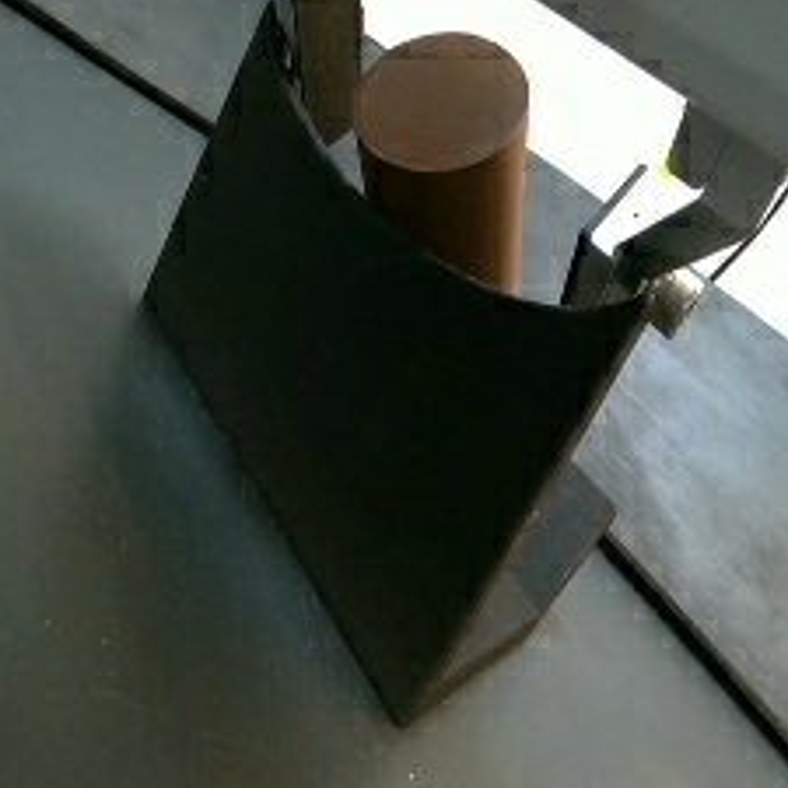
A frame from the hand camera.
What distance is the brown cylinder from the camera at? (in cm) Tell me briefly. Estimated at 12 cm.
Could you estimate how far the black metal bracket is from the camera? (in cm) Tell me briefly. About 11 cm from the camera.
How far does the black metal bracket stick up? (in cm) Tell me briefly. It's 7 cm tall.
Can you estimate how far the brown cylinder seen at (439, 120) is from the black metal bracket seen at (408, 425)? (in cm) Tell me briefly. Around 5 cm, point to point.
